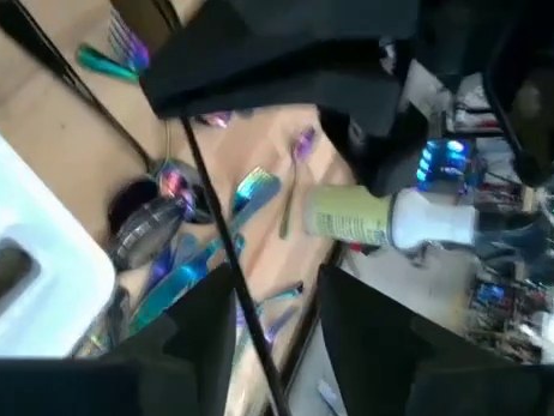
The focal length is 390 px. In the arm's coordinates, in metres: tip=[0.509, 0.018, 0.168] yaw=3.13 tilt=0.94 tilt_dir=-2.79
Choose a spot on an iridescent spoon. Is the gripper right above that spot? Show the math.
Iridescent spoon: at (301, 149)
Going straight down, the gripper lands at: (18, 232)
Gap right in the picture ≈ 0.321 m
Gap up in the picture ≈ 0.071 m
Picture right, in the arm's axes = (cos(yaw), sin(yaw)) = (cos(3.13), sin(3.13)) = (-1.000, 0.012)
Picture up, in the arm's axes = (-sin(yaw), cos(yaw)) = (-0.012, -1.000)
Move = gap right * picture right + gap up * picture up = 0.321 * (-1.000, 0.012) + 0.071 * (-0.012, -1.000) = (-0.322, -0.067) m
Goal = tip + move = (0.509, 0.018) + (-0.322, -0.067) = (0.187, -0.049) m
Length of the move = sqrt((-0.322)^2 + (-0.067)^2) = 0.329 m
Lined up (within 0.02 m)? 0.329 >= 0.02, so no
